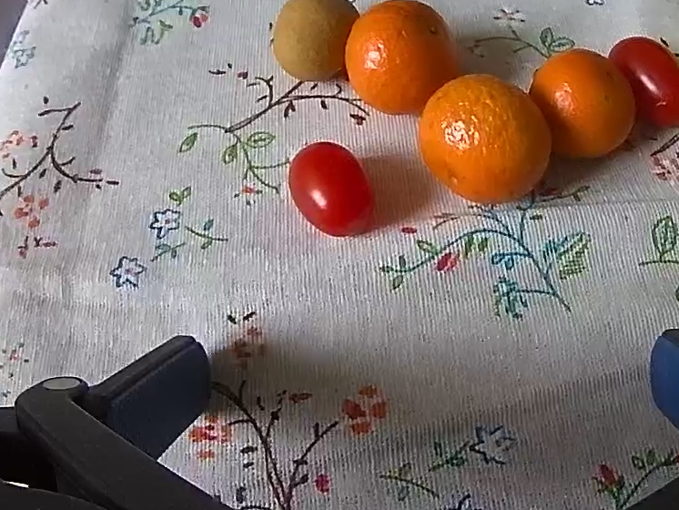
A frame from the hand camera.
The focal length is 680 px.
the floral cloth at (452, 365) depth (from camera): 15.3 cm.
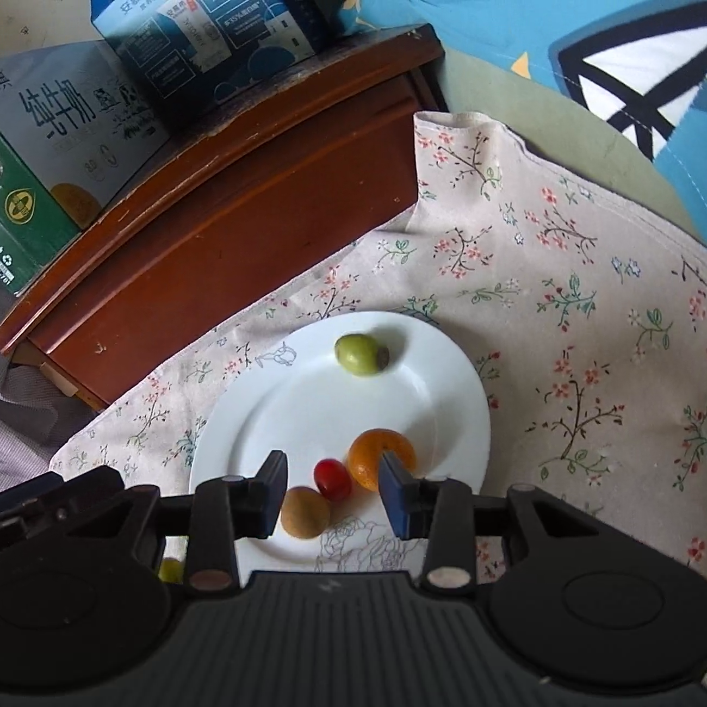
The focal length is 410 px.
the cherry tomato depth (from camera): 21.4 cm.
